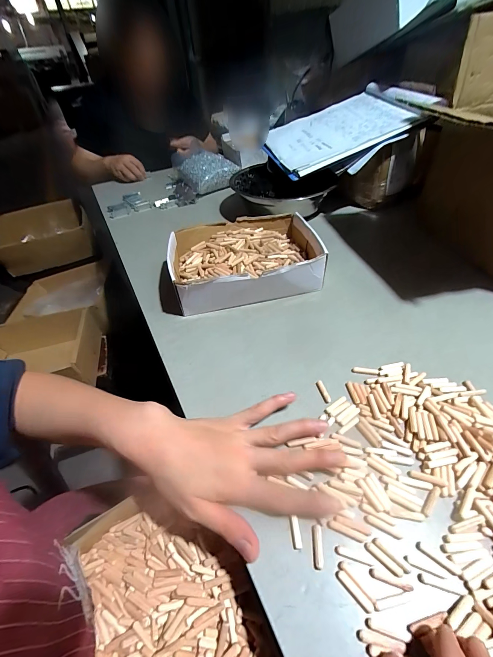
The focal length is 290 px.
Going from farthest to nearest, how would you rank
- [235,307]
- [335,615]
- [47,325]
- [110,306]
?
1. [110,306]
2. [47,325]
3. [235,307]
4. [335,615]

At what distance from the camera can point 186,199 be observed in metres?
0.750

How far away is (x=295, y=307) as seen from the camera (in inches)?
17.69

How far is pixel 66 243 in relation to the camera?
3.398 feet

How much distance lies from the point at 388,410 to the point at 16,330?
2.960ft

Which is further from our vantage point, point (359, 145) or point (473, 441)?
point (359, 145)

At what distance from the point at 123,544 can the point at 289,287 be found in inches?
15.39

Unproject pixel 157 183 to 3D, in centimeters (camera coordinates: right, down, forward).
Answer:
(-27.2, -44.1, 86.8)

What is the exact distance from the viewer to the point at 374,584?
220 millimetres

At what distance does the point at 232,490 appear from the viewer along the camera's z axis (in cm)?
25.2

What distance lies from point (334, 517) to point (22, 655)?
23.1 cm

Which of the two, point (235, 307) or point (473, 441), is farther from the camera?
point (235, 307)

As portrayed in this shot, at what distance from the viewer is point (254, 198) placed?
1.986 feet

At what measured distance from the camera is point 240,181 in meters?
0.651

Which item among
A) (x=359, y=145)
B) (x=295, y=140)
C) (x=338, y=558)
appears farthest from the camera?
(x=295, y=140)

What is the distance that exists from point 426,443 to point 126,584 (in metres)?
0.336

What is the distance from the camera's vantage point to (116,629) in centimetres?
27.0

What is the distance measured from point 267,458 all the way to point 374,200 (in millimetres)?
618

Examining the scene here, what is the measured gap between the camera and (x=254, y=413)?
0.996 feet

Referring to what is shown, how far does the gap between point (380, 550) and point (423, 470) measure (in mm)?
84

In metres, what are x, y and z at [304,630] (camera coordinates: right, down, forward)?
(0.042, 0.221, 0.208)

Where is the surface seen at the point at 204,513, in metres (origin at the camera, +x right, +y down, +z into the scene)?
(-0.036, 0.158, 0.243)

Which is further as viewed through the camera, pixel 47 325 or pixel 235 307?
pixel 47 325
